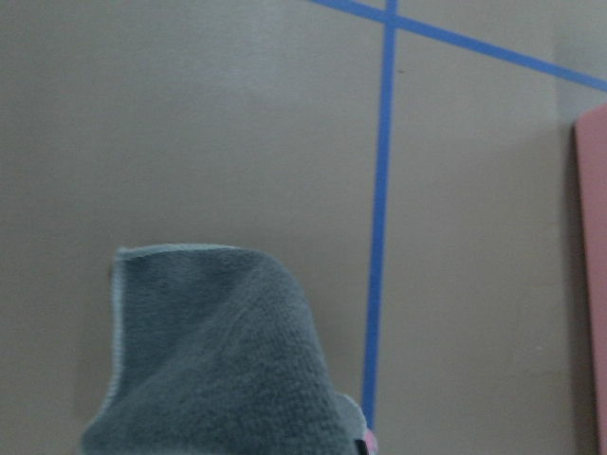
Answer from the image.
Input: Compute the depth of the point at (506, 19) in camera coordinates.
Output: 0.367 meters
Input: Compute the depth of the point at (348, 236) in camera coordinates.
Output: 0.298 meters
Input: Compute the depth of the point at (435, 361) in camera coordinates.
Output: 0.312 meters
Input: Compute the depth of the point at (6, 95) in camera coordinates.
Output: 0.236 meters
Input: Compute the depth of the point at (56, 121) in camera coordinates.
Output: 0.243 meters
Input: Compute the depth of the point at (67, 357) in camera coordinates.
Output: 0.234 meters
